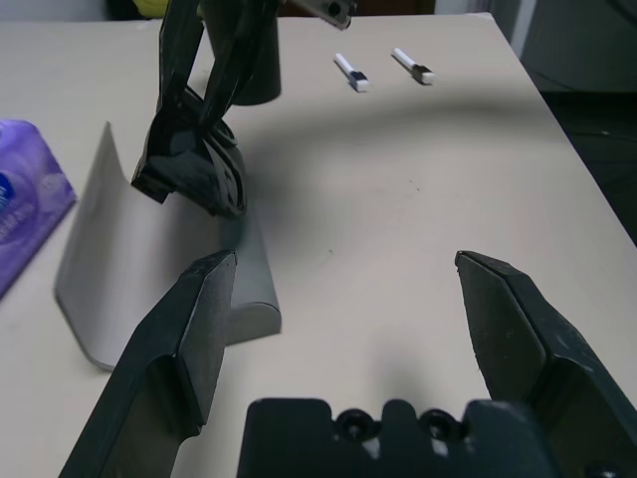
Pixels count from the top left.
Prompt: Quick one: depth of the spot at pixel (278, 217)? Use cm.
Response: 26.5 cm

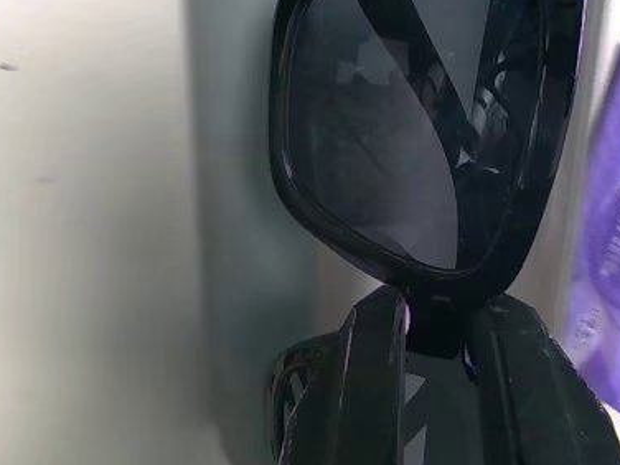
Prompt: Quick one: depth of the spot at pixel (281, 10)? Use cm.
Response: 12.4 cm

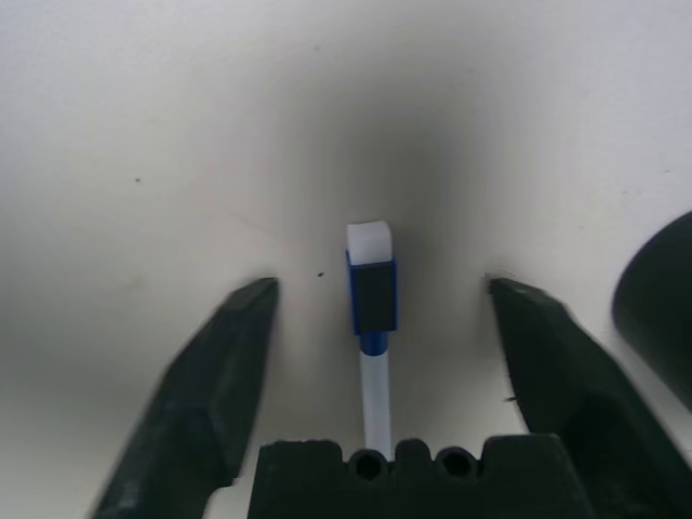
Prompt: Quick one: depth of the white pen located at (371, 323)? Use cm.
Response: 12.5 cm

